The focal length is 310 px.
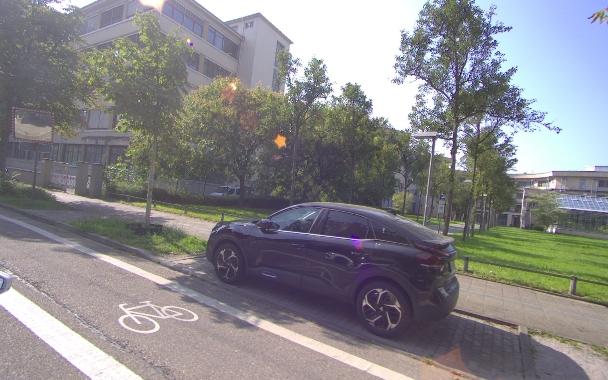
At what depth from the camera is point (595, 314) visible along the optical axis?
577 centimetres

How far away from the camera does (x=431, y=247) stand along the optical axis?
3859 mm

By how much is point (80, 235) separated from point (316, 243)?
263 inches

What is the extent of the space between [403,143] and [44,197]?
2565 centimetres

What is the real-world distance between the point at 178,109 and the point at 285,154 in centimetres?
1928

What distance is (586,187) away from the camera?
7898 cm

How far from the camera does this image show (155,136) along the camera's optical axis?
8352 millimetres

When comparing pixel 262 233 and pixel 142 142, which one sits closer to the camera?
pixel 262 233

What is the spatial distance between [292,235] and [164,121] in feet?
17.8

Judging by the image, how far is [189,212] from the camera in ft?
48.3

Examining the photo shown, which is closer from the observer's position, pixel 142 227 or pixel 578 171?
pixel 142 227

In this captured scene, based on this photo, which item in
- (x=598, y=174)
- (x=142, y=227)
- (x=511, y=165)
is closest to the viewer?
(x=142, y=227)

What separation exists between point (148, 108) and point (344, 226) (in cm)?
574

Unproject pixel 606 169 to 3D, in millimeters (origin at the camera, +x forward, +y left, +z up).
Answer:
(79073, -76123, 7062)

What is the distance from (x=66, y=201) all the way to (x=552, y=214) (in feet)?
179

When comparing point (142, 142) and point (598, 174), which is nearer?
point (142, 142)

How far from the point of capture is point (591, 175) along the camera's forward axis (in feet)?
255

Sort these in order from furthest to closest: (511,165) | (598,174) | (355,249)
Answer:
(598,174), (511,165), (355,249)

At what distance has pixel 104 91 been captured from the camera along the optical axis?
6571mm

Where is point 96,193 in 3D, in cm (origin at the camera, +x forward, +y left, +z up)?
(1763, 1178, 27)

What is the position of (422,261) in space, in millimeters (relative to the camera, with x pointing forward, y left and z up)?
(3766, -1412, -734)

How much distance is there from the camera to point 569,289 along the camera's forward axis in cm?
720

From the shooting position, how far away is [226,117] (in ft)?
55.8
